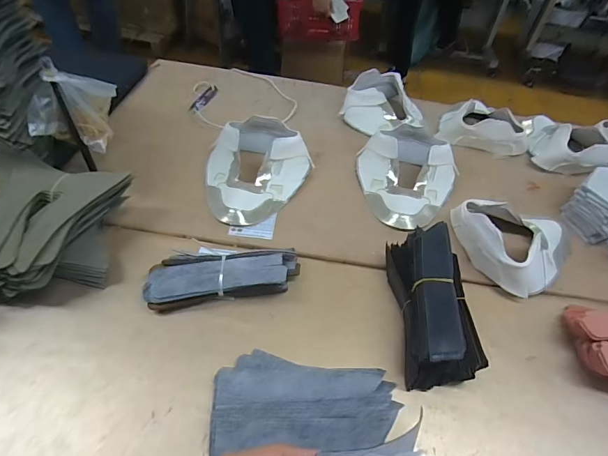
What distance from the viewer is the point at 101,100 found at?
24.72 inches

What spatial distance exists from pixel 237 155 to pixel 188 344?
0.331m

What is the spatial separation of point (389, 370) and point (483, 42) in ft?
8.620

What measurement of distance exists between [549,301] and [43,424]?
0.688 meters

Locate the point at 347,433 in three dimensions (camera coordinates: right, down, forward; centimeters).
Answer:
(4.9, 22.9, 43.9)

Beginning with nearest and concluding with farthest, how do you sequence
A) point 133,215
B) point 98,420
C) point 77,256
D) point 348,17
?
point 98,420
point 77,256
point 133,215
point 348,17

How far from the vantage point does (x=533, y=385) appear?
507 mm

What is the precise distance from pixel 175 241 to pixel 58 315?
17.5cm

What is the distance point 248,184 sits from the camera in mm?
692

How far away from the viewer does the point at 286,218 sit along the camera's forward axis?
2.215 ft

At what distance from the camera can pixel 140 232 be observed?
2.044 feet

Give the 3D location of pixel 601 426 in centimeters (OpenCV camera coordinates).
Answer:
(37.9, 25.3, 48.0)

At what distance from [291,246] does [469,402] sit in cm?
33.5

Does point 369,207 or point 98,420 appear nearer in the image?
point 98,420

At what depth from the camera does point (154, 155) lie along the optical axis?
75.8 cm

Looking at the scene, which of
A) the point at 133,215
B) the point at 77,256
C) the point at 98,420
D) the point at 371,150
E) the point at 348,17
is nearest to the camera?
the point at 98,420

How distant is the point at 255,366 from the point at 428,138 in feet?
1.722

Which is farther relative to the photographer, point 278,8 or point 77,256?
point 278,8

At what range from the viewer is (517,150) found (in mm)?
816

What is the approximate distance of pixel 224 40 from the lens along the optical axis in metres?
2.274

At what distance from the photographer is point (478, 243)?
597mm

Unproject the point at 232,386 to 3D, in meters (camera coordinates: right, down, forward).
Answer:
(-0.083, 0.186, 0.469)

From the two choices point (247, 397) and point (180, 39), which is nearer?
point (247, 397)
